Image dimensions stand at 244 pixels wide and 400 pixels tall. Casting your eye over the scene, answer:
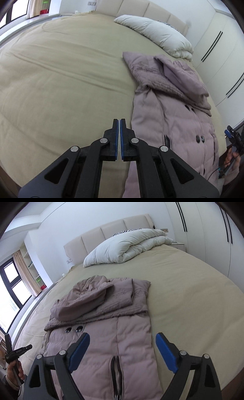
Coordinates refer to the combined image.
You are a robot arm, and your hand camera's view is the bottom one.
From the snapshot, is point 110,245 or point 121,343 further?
point 110,245

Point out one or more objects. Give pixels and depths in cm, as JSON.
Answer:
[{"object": "folded white duvet", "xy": [126, 246], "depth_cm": 65.6}, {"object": "pocket zip", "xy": [116, 371], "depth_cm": 14.9}, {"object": "mauve padded coat", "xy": [115, 327], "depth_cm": 22.8}]

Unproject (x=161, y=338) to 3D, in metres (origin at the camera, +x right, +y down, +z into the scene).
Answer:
(0.045, 0.036, 0.097)

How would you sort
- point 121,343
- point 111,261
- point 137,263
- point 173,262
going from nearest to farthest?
point 121,343, point 173,262, point 137,263, point 111,261

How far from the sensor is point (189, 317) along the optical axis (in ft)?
0.607

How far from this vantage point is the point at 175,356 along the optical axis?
6.6 centimetres

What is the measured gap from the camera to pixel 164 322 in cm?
21.0

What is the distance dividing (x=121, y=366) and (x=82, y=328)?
0.584 feet

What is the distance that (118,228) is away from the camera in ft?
4.194

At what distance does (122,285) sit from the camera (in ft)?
1.000

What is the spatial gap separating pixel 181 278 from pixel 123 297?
264mm

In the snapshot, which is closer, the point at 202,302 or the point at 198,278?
the point at 202,302

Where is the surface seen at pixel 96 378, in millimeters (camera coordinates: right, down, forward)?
(-50, 141, 142)

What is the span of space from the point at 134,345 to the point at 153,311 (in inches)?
4.36

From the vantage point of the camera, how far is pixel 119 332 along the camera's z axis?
8.57 inches

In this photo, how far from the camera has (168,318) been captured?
8.38 inches

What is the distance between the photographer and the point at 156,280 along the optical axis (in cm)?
36.3

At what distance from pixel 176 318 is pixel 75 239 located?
2.204m
